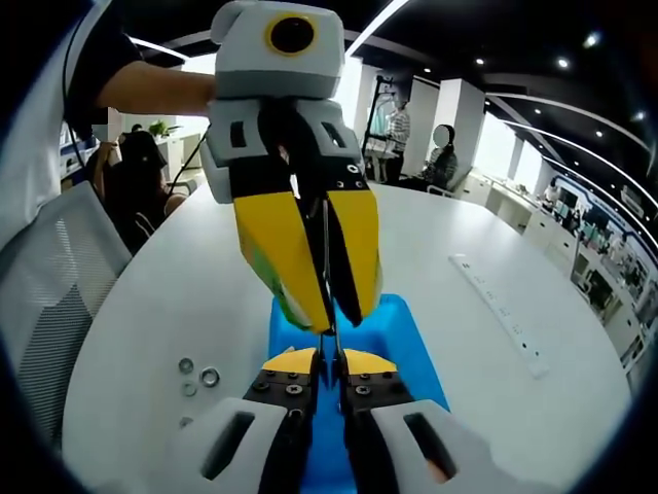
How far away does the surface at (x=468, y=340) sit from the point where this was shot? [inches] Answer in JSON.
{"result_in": 8.7}

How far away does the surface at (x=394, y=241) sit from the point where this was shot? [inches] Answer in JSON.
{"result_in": 16.1}

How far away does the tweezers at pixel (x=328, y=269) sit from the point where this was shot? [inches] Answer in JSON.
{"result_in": 3.0}

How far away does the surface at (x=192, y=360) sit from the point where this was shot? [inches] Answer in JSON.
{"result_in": 6.1}

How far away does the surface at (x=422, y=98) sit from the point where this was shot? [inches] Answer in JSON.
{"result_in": 126.2}

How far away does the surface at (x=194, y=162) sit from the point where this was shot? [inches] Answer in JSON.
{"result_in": 123.4}

